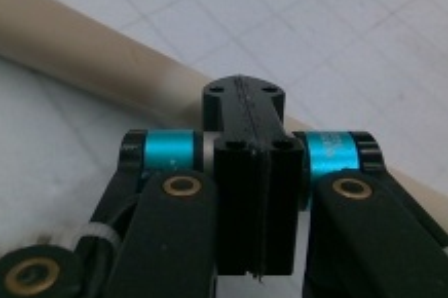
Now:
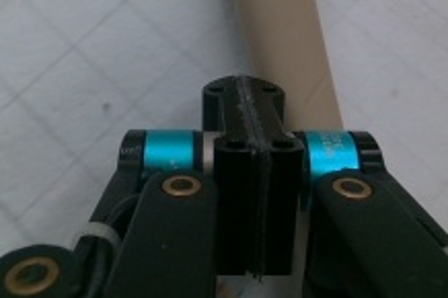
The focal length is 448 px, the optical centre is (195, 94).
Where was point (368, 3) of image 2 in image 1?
[382, 31]
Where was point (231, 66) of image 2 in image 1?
[270, 54]
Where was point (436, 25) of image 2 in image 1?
[435, 56]
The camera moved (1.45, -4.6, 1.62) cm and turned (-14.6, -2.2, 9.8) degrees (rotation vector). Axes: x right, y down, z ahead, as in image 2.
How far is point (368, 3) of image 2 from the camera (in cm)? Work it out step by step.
Match in image 1: (382, 31)
Lens distortion: small
Without the rotation = (382, 31) rotated by (14.6, 2.2, -9.8) degrees = (394, -131)
Shift in y = -131 - 3 = -134 px
Pixels from centre = -131 - 94 = -225 px
Depth = (focal length * move down - pixels from centre * move ahead) / shift = (448 * (-4.6) - (-225) * 1.62) / (-134) = (-2060.8 - (-364.5)) / (-134) = -1696.3 / (-134) = 12.7 cm
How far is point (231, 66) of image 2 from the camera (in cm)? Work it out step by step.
Match in image 1: (270, 54)
Lens distortion: small
Without the rotation = (270, 54) rotated by (14.6, 2.2, -9.8) degrees = (274, -82)
Shift in y = -82 - 66 = -148 px
Pixels from centre = -82 - 94 = -176 px
Depth = (focal length * move down - pixels from centre * move ahead) / shift = (448 * (-4.6) - (-176) * 1.62) / (-148) = (-2060.8 - (-285.12)) / (-148) = -1775.68 / (-148) = 12.0 cm
